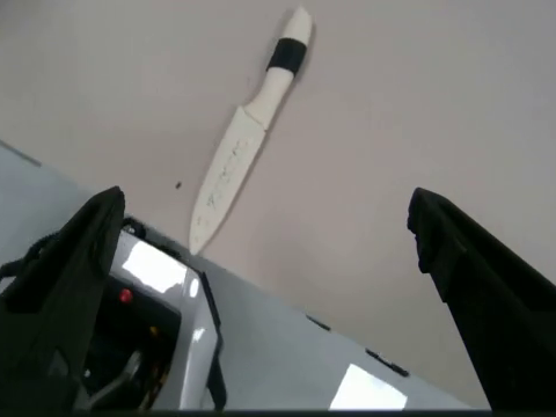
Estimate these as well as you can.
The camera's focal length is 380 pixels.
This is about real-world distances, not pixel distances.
line length point <469, 163> to point <374, 308>:
12.7 cm
depth of point <436, 364>:
27.5 cm
point <546, 241> range from camera:
28.8 cm
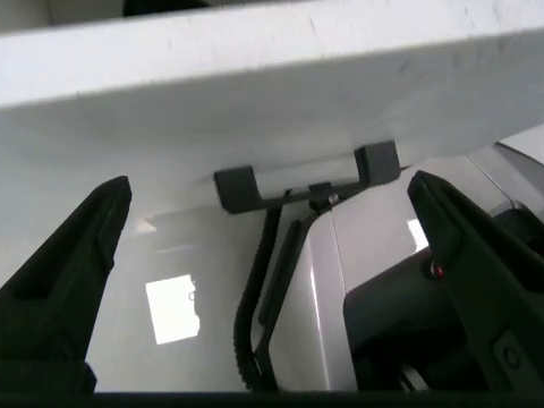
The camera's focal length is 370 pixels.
line length point <423, 200> to point <444, 190>:
0.8 cm
depth of point <447, 240>:
10.8 cm
point <485, 326> range from camera:
9.4 cm
